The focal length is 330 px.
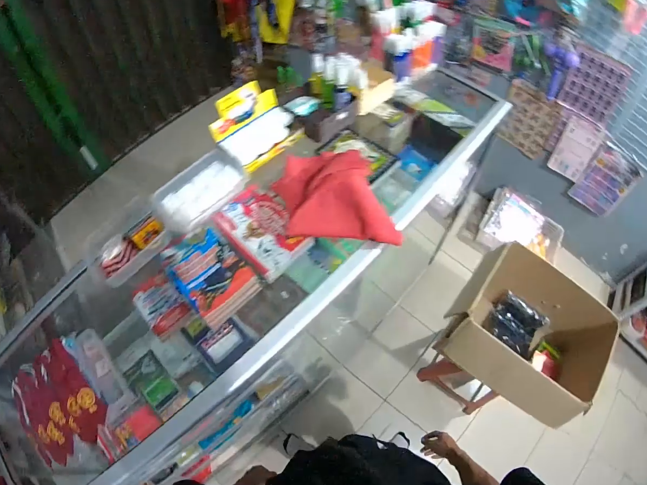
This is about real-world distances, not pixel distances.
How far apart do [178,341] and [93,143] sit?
1993 millimetres

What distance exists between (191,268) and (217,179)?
219 millimetres

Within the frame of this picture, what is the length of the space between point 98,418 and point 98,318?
1.197 metres

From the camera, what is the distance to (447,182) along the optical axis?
1893mm

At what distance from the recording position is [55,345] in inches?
22.03

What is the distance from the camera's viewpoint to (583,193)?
130.3 cm

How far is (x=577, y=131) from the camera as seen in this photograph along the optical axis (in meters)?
1.126

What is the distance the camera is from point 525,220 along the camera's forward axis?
160.4 centimetres

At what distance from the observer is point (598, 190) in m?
1.246

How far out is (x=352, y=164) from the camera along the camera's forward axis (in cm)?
58.6

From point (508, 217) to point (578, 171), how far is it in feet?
1.596

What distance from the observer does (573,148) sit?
1.193 meters

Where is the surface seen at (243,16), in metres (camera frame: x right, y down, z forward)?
(-0.526, -1.486, 1.781)

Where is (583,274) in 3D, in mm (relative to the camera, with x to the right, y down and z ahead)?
(1491, 206, 1481)

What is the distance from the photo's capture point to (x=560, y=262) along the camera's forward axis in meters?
1.507

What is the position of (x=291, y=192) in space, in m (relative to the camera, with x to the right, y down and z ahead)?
(-0.059, -0.092, 0.612)

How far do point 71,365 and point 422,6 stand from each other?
3.888ft

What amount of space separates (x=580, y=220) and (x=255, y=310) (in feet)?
5.575
